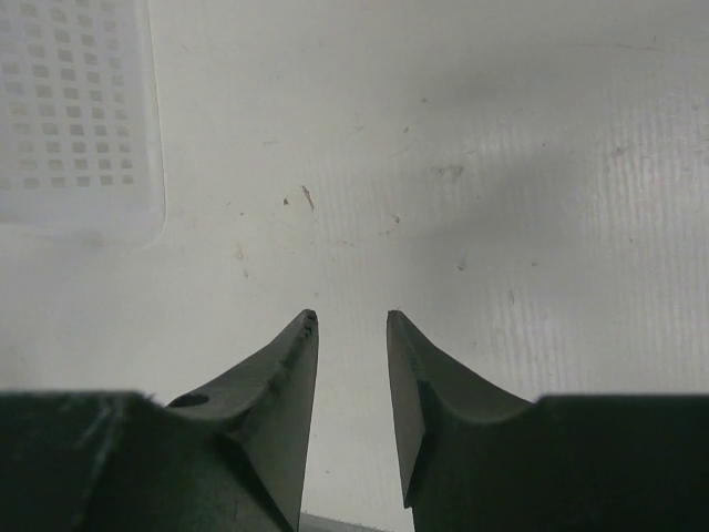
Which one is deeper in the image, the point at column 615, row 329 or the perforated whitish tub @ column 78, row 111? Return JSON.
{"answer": "perforated whitish tub @ column 78, row 111"}
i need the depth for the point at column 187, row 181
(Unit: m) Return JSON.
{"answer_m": 0.293}
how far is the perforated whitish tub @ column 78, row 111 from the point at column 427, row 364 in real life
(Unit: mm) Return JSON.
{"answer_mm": 346}
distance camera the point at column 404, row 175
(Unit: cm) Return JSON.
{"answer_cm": 23.1}
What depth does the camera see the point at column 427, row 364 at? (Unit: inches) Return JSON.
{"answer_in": 3.8}
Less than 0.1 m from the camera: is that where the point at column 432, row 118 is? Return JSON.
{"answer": false}
